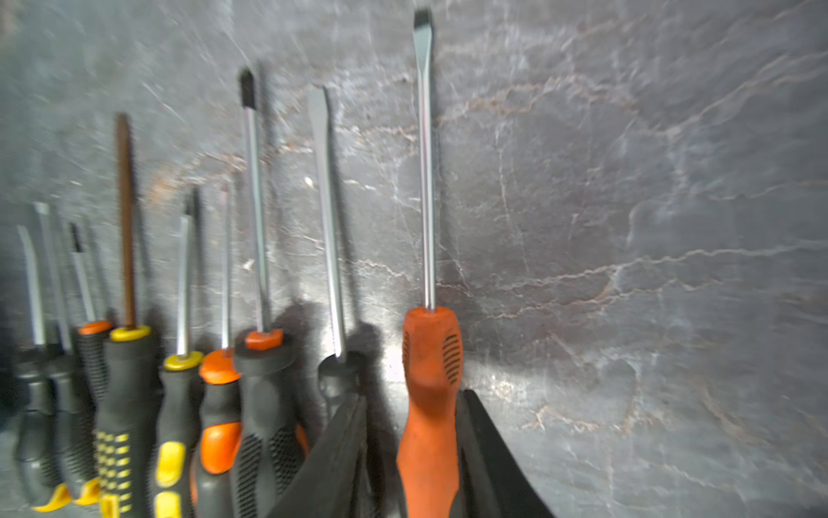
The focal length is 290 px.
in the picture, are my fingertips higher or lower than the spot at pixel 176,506 higher
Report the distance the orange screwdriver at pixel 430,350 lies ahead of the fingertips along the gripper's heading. 1.3 cm
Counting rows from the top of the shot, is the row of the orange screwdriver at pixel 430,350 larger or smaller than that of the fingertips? smaller
